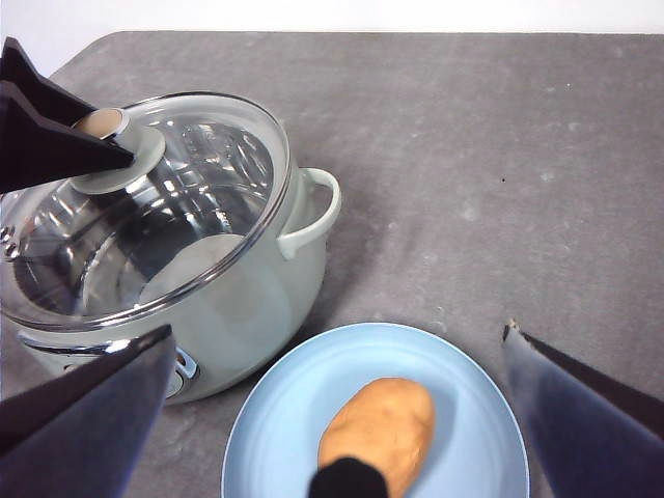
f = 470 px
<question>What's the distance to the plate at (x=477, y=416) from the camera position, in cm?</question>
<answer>33.3 centimetres.</answer>
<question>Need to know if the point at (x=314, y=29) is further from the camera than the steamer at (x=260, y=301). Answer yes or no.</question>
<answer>Yes.</answer>
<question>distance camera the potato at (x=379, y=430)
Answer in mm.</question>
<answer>286 millimetres.</answer>
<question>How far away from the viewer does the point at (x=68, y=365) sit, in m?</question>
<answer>0.308 metres.</answer>
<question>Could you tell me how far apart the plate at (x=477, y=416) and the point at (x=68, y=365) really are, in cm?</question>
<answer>28.0 centimetres.</answer>
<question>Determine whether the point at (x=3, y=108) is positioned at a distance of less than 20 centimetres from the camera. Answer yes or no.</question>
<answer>No.</answer>
